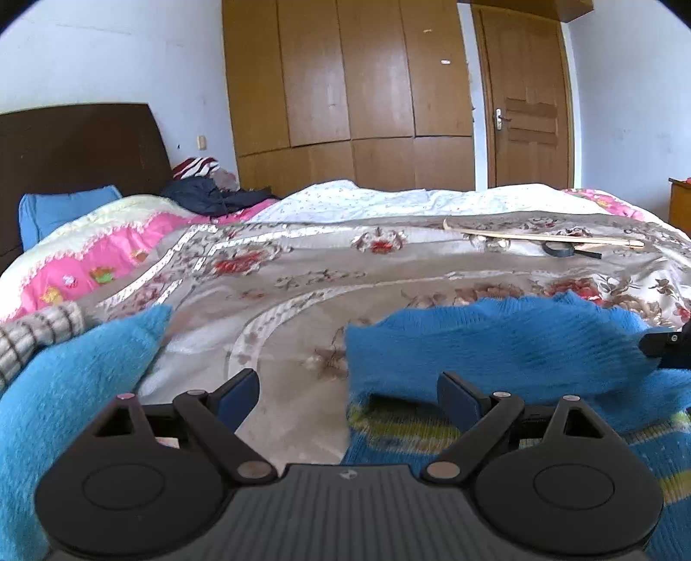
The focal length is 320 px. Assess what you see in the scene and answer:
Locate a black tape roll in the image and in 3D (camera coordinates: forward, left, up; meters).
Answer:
(559, 249), at (0.508, -0.403, 0.094)

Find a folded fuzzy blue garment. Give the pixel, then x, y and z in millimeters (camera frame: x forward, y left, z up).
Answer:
[78, 380], at (184, 215, -65)

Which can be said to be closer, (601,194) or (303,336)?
(303,336)

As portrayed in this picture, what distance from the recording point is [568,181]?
2309mm

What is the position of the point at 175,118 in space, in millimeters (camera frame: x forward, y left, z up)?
(1336, 914, 961)

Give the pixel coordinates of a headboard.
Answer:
(65, 147)

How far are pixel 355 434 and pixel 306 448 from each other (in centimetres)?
3.5

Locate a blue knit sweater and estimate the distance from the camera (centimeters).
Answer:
(497, 345), 26.3 centimeters

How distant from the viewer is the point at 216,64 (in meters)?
1.627

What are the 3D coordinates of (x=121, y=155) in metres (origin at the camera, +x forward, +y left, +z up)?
(0.874, 0.826, 0.527)

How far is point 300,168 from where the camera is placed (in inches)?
81.17

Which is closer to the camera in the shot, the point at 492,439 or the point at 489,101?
the point at 492,439

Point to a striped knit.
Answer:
[35, 328]

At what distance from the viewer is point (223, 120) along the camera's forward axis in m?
1.855

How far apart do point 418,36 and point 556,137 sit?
1.549 meters

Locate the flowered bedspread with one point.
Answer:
(346,276)

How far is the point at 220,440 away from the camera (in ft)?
0.222

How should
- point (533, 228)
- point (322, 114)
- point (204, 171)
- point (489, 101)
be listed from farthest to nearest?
point (489, 101), point (322, 114), point (204, 171), point (533, 228)

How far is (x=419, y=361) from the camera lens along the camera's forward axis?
9.87 inches

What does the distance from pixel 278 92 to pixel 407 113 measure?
87.3 centimetres

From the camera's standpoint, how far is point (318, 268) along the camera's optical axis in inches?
20.39

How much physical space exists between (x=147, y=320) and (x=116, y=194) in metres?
0.784

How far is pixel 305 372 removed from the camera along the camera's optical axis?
10.68 inches
